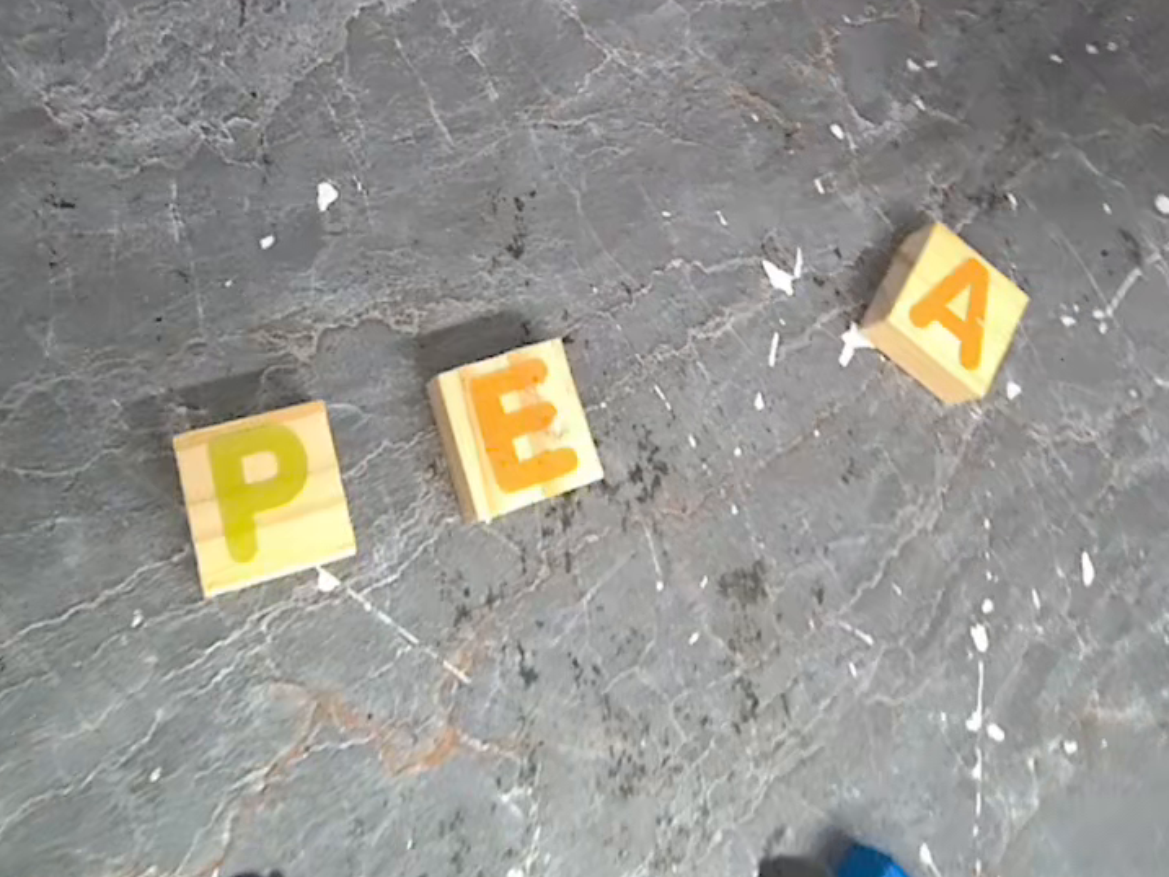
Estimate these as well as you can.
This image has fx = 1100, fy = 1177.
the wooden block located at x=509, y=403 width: 31 mm
